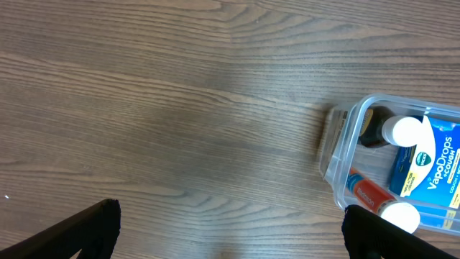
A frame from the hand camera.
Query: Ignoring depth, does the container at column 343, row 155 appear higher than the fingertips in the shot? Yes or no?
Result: yes
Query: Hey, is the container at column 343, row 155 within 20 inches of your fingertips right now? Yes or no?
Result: yes
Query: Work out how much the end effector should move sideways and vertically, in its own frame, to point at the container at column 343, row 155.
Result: right by 4.8 inches / down by 2.4 inches
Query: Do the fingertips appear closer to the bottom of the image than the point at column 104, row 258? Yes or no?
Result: no
